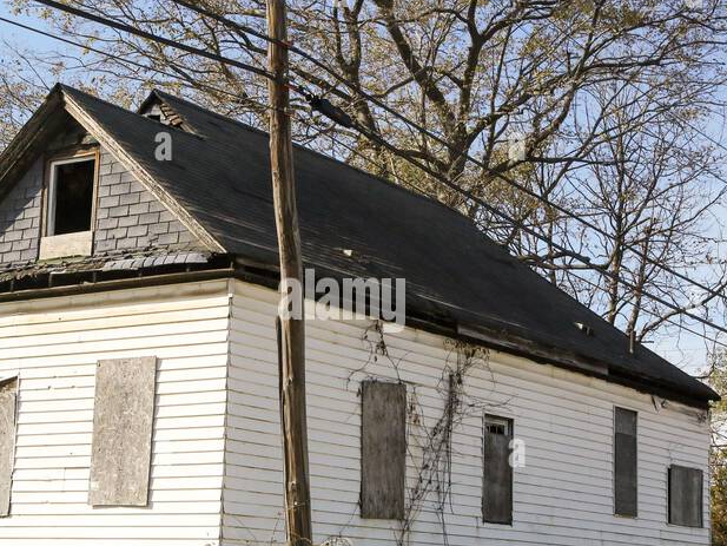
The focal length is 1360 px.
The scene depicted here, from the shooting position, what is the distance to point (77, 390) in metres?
16.3

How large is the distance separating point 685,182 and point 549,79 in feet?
12.8

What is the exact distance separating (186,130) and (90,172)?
1.97 metres

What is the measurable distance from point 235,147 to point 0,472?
20.3ft

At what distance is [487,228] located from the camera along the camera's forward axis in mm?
32583

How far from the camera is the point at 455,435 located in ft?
60.0

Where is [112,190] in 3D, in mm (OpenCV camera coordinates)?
(-3142, -1028, 17062)

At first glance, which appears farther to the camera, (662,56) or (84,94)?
(662,56)

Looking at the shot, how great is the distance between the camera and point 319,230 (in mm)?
18421

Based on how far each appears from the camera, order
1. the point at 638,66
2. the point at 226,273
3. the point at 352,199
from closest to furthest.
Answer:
the point at 226,273, the point at 352,199, the point at 638,66

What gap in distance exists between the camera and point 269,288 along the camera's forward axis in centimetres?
1587

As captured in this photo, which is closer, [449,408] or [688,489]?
[449,408]

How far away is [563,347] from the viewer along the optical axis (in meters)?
20.6

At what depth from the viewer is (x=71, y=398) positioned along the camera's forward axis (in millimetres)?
16290

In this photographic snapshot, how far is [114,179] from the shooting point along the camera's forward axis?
17.1 metres

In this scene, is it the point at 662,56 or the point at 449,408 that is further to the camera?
the point at 662,56

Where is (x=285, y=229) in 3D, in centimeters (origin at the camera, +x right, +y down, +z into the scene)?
(-82, -46, 1443)

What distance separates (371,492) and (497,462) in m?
2.99

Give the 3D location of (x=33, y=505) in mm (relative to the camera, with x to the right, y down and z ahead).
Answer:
(-3991, 2804, 16250)

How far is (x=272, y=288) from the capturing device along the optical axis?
52.2ft

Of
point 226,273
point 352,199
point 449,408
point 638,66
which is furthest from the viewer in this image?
point 638,66

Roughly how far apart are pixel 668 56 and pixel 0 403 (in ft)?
63.1

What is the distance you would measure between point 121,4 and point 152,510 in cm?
1677
